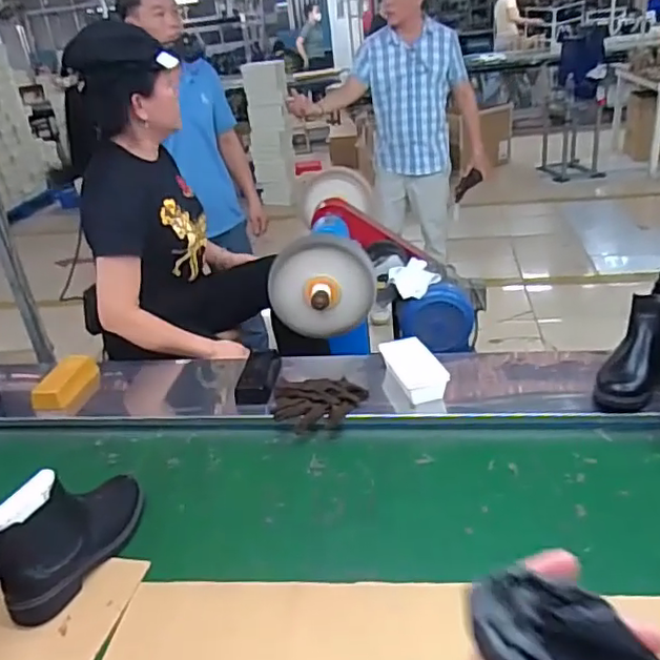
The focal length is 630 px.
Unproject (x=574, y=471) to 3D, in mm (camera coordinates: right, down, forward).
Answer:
(386, 223, 989)

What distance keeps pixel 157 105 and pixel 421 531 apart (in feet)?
3.556

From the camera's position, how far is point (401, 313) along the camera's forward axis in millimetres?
1864

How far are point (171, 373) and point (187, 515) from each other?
0.537 m

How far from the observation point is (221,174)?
2394 mm

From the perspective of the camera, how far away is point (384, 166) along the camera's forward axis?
2.848 m

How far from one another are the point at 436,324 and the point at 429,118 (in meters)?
1.334

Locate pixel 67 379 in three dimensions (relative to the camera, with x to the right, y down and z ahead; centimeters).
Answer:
(-53.9, 10.3, 128.9)

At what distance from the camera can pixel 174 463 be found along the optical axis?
1113 millimetres

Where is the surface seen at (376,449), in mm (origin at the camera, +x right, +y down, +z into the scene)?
(80, 203, 1066)

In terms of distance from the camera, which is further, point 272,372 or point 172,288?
point 172,288

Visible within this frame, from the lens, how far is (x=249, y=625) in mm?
777

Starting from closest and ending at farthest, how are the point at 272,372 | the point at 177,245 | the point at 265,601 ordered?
the point at 265,601, the point at 272,372, the point at 177,245

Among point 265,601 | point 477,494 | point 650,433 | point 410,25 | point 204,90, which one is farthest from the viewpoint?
point 410,25

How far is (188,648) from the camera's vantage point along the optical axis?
2.517 ft

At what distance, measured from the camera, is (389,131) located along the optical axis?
9.182 feet

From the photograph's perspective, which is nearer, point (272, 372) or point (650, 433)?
point (650, 433)

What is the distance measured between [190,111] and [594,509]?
75.34 inches

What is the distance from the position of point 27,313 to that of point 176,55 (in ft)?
2.383

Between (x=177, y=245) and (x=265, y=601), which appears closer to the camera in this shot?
(x=265, y=601)

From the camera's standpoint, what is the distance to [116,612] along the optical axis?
83.0cm

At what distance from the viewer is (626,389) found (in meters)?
1.070

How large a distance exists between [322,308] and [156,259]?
40.5cm
